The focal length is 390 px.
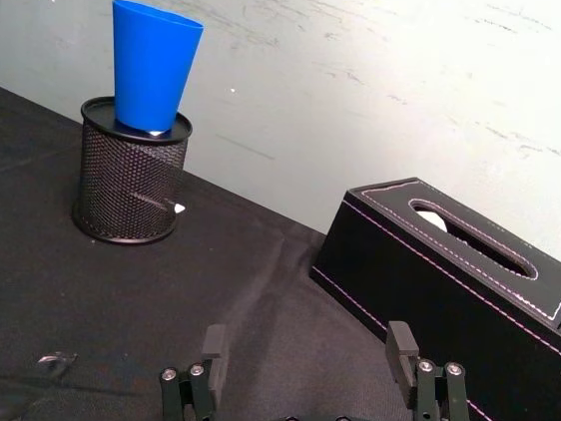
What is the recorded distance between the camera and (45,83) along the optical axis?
830 mm

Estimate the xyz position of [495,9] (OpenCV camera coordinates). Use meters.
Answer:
(0.286, -0.268, 0.519)

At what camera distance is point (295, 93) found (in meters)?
0.655

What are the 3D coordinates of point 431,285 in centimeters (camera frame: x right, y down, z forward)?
(11.0, 5.5, 28.6)

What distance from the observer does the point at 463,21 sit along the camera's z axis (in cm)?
53.6

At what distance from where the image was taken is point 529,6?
0.506 metres

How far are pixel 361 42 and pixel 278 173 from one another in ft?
0.855

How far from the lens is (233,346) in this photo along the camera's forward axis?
27.0cm

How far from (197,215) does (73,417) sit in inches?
8.73

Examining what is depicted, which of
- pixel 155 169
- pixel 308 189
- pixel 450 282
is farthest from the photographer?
pixel 308 189

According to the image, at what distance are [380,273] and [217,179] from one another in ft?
1.692

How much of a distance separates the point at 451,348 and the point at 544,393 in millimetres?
58

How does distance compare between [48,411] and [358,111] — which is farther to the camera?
[358,111]

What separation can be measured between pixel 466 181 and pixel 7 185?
0.598 metres

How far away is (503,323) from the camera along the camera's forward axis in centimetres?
25.6

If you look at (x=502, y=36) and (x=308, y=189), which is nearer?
(x=502, y=36)

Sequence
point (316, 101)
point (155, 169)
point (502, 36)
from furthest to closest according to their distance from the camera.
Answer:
point (316, 101) → point (502, 36) → point (155, 169)

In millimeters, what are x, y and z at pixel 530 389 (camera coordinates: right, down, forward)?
(161, 115, 251)

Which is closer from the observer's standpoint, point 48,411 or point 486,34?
point 48,411

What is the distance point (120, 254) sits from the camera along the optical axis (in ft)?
1.028

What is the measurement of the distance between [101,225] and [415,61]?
48.9cm

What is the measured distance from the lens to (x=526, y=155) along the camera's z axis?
0.572 m

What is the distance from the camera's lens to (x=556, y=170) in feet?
1.856
